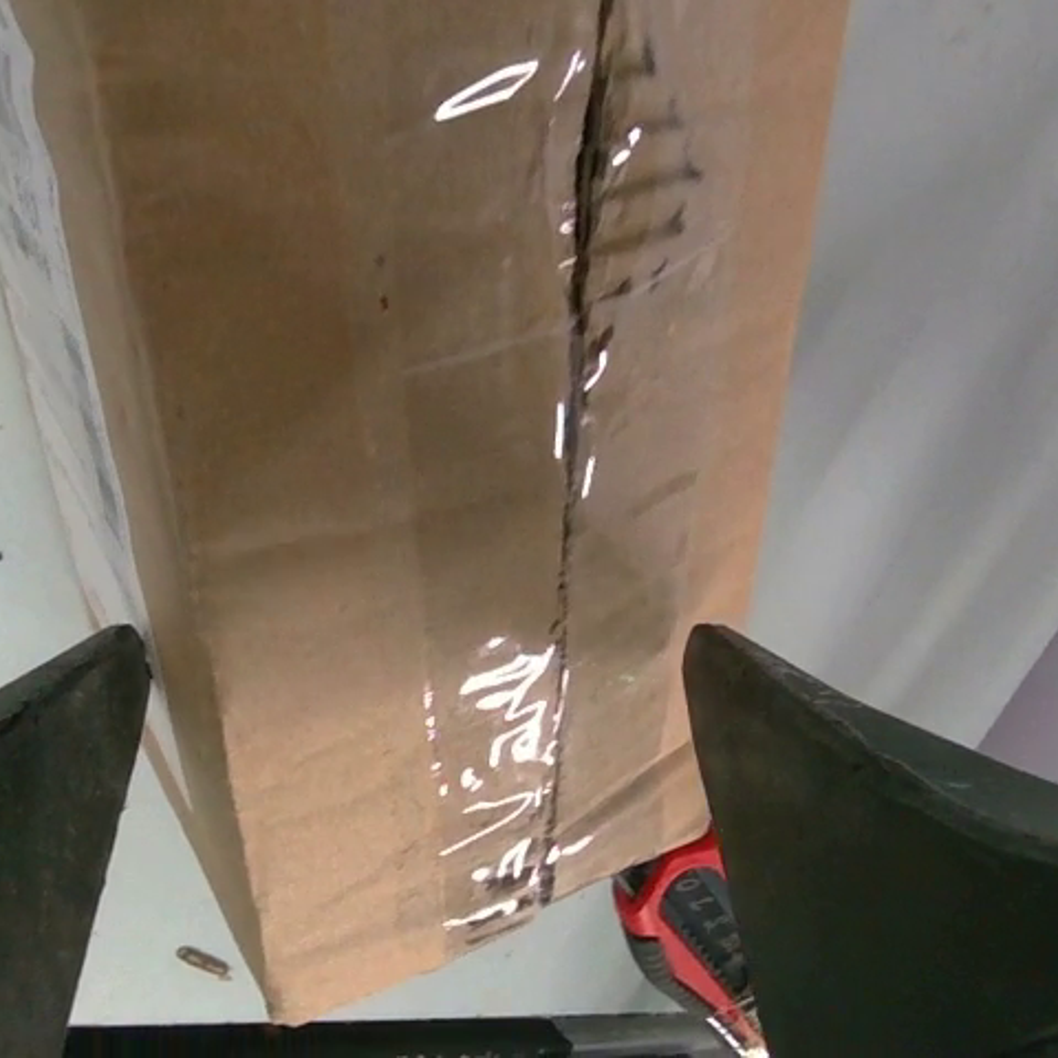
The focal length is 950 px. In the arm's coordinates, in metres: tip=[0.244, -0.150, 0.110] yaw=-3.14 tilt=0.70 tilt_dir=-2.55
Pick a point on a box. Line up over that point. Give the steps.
Box: pixel (371, 441)
Going straight down, the gripper lands at: (414, 643)
Error right in the image ~ -0.014 m
Error up in the image ~ 0.043 m
Image right, in the arm's axes = (cos(yaw), sin(yaw)) = (cos(-3.14), sin(-3.14)) = (-1.000, -0.002)
Image up, in the arm's axes = (-sin(yaw), cos(yaw)) = (0.002, -1.000)
Move = error right * image right + error up * image up = -0.014 * (-1.000, -0.002) + 0.043 * (0.002, -1.000) = (0.014, -0.043) m
New position = tip + move = (0.244, -0.150) + (0.014, -0.043) = (0.258, -0.193) m
Distance to move = sqrt(0.014**2 + (-0.043)**2) = 0.045 m
Lined up to begin with (within 0.02 m)? 0.045 >= 0.02, so no
